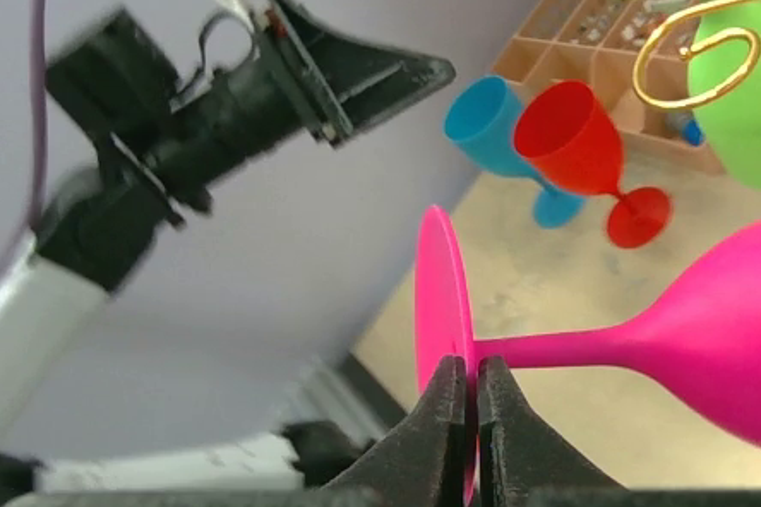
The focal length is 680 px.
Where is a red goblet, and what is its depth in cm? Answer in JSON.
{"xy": [575, 139], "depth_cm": 55.8}
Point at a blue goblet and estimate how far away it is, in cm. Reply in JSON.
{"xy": [484, 117], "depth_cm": 71.0}
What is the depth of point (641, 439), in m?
0.570
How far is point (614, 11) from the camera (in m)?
0.810
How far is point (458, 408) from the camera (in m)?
0.110
